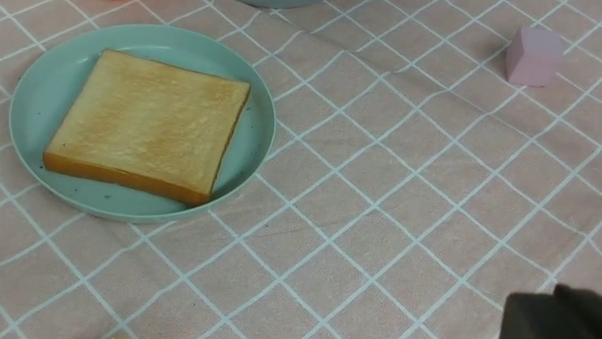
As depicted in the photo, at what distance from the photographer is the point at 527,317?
0.106 m

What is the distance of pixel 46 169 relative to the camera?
52.0 cm

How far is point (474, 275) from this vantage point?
0.526 metres

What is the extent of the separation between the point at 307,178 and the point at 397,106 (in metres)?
0.124

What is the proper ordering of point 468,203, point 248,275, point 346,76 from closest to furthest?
point 248,275, point 468,203, point 346,76

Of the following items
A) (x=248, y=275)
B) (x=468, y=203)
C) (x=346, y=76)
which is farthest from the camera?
(x=346, y=76)

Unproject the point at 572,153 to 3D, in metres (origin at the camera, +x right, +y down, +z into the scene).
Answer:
(0.228, -0.013, 0.629)

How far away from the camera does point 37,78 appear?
1.826ft

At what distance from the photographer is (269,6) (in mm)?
679

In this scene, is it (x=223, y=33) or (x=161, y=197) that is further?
(x=223, y=33)

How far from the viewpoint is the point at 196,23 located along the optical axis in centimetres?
65.5

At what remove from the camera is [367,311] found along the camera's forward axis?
19.35 inches

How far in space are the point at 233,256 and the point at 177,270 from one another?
0.040m

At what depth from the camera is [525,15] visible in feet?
2.451

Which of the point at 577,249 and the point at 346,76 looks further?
the point at 346,76

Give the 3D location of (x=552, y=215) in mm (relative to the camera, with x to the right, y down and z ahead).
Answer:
(195, 35, 578)

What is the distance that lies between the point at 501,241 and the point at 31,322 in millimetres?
335

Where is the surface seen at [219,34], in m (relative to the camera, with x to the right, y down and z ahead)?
(-0.073, -0.121, 0.649)

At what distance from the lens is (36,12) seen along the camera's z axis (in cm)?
62.9

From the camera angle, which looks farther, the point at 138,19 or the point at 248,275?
the point at 138,19

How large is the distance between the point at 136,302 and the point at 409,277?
18.8 centimetres

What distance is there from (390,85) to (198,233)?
23.9cm

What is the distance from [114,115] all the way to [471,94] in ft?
1.038
